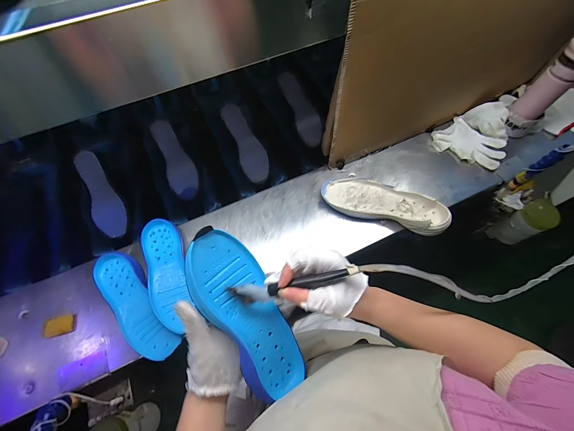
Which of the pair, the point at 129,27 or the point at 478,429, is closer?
the point at 478,429

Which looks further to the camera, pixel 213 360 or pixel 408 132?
pixel 408 132

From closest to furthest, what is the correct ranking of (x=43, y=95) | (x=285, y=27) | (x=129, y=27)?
(x=43, y=95) < (x=129, y=27) < (x=285, y=27)

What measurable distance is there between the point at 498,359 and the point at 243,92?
90.2cm

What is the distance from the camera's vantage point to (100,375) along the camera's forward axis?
0.49 m

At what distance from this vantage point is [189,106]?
856 mm

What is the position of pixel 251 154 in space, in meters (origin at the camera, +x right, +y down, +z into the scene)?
(-0.098, -0.169, 0.712)

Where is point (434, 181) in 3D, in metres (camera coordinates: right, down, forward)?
(0.381, -0.088, 0.667)

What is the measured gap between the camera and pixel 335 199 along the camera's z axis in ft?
2.02

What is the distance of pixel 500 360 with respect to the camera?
29.3 cm

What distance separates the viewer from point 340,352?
15.47 inches

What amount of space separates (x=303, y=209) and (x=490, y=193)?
53.6 cm

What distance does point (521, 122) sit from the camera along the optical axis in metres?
0.70

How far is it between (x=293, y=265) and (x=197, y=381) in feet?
0.61

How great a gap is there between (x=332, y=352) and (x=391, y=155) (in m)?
0.53

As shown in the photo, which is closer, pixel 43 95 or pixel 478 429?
pixel 478 429

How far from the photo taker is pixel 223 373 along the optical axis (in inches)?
12.73

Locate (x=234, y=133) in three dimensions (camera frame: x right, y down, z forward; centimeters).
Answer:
(-14.5, -22.6, 70.9)

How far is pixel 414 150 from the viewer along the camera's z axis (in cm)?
72.4

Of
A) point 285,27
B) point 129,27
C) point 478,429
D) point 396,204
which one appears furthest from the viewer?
point 285,27

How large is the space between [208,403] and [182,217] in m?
0.47

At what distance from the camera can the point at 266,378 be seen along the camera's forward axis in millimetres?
343
